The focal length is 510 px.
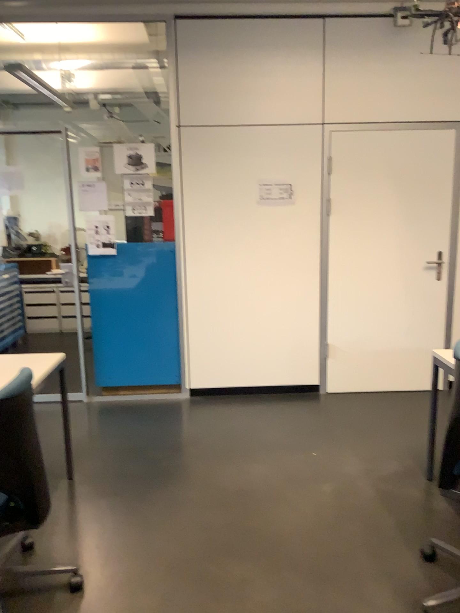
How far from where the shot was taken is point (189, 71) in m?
3.66

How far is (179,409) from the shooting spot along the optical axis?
12.6 ft

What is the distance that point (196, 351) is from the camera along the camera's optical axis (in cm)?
405

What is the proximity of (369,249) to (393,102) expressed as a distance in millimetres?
1080

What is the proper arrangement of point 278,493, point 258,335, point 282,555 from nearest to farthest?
point 282,555, point 278,493, point 258,335

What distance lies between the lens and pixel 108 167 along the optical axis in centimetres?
378

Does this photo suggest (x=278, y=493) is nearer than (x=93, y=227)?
Yes

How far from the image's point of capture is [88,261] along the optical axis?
12.9 ft

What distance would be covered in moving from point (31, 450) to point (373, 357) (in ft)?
9.78

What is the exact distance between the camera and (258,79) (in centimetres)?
369

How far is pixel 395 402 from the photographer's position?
12.8 ft

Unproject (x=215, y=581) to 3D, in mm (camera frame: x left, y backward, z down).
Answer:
(62, -2051, 1116)

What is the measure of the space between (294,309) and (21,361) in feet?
7.32

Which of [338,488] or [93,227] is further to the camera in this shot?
[93,227]

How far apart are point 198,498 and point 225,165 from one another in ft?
7.70

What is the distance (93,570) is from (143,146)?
2.85 metres

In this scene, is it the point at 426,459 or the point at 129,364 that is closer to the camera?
the point at 426,459

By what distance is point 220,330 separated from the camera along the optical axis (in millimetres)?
4027

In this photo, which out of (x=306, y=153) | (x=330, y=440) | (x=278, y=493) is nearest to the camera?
(x=278, y=493)

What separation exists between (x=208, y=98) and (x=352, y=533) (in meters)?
2.98

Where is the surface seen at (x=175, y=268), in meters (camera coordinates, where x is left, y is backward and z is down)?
(0.44, -3.99, -0.29)

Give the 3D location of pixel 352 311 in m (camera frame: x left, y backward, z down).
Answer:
(-0.96, -4.05, 0.05)

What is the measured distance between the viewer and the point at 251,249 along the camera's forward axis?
392cm
